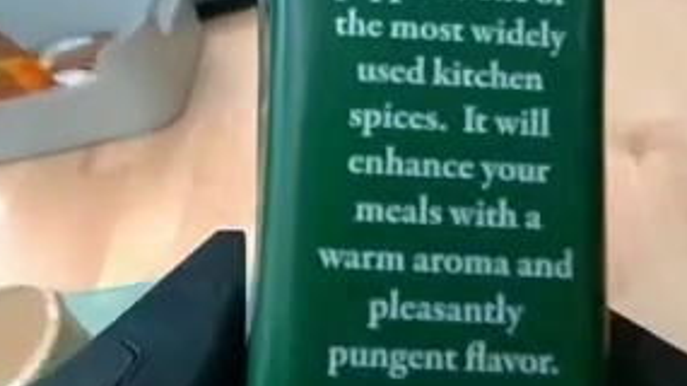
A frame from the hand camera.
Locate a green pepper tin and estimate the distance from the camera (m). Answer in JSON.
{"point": [435, 117], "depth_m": 0.060}
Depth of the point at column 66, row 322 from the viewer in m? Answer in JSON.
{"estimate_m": 0.286}
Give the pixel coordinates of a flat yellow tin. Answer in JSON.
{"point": null}
